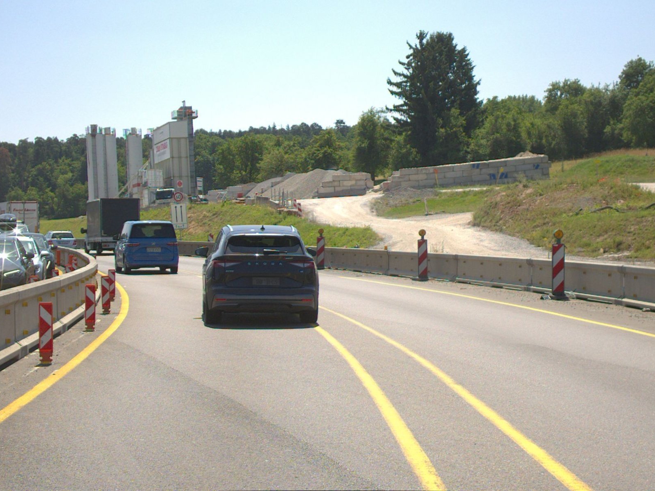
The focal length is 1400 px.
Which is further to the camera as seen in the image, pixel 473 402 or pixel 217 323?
pixel 217 323

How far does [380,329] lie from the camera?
69.1ft

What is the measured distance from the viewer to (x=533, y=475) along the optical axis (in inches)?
345

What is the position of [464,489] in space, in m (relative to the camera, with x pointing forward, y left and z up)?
(8.22, -0.80, -1.42)

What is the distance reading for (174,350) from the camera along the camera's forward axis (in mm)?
17558

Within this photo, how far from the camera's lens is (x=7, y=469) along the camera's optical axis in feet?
29.3

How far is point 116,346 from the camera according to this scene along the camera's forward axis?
18170mm

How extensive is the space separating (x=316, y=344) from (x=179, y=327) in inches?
149

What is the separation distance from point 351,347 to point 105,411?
663 centimetres

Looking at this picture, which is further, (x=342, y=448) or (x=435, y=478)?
(x=342, y=448)

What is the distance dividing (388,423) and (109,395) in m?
3.15

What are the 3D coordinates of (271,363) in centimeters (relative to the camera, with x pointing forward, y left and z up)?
(1586, 63, -133)

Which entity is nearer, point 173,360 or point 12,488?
point 12,488

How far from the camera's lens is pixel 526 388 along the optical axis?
13.5m

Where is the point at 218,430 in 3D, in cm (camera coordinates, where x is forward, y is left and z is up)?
(1069, 83, -140)

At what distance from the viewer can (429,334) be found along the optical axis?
67.0 feet

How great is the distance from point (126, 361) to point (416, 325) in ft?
22.8

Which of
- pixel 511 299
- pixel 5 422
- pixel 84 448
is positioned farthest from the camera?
pixel 511 299

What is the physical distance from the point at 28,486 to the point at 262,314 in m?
13.2

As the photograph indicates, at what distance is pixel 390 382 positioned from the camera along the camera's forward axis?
45.9 ft

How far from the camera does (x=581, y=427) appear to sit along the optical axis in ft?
35.9

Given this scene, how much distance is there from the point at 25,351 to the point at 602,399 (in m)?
6.80

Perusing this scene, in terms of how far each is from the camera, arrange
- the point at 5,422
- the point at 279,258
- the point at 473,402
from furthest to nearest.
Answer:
the point at 279,258
the point at 473,402
the point at 5,422
